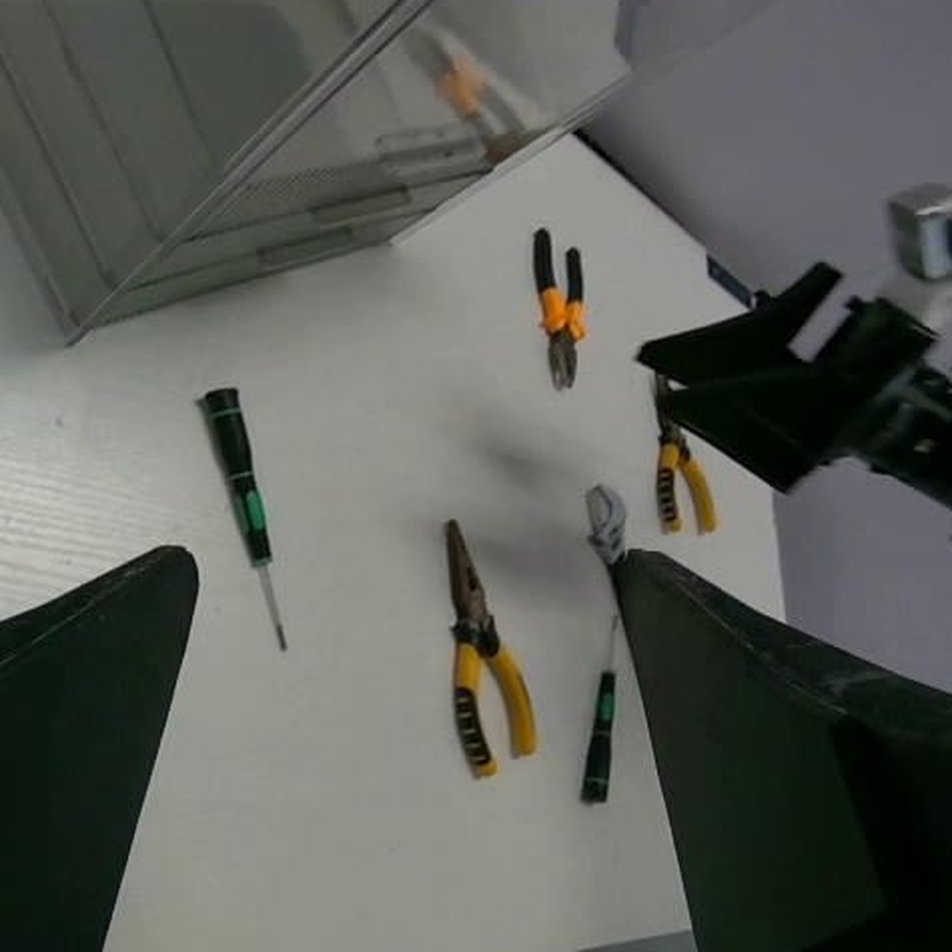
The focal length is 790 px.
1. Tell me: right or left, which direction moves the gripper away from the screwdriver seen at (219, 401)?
Right.
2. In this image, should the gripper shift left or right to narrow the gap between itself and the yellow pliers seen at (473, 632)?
Right.
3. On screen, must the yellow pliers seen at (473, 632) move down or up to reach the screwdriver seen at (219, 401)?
Up.
